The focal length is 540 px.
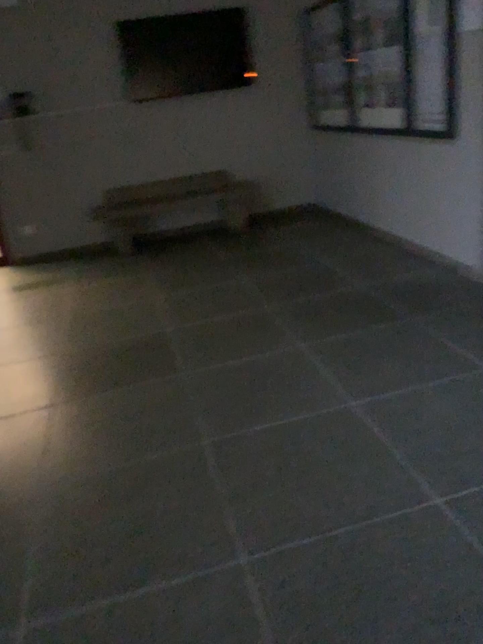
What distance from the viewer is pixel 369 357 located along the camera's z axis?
9.26 ft

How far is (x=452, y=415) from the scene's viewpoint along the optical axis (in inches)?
88.9

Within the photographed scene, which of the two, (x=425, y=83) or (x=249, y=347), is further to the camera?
(x=425, y=83)

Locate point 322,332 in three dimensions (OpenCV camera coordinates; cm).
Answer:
(48, 10, 318)

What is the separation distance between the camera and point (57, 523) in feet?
6.57

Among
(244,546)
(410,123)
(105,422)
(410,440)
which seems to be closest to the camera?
(244,546)

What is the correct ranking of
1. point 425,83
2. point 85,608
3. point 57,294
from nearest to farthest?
1. point 85,608
2. point 425,83
3. point 57,294

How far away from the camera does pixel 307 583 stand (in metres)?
1.60

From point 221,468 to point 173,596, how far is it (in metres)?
0.60

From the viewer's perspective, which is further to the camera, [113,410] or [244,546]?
[113,410]

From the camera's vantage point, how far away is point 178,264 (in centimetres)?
493

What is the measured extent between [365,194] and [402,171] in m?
0.70

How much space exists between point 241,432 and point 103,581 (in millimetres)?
850

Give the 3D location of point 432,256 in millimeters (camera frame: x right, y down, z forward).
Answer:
(1421, -431, 3990)

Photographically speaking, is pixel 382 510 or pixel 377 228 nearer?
pixel 382 510

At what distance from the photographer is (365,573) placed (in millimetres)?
1606

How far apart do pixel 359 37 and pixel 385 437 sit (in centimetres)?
351

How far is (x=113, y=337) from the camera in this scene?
354 centimetres

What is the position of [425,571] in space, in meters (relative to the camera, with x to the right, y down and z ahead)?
(0.54, 0.75, 1.59)

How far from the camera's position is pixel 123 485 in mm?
2148

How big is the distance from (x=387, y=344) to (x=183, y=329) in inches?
51.0

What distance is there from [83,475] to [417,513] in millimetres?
1324

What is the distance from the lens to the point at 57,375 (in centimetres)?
315
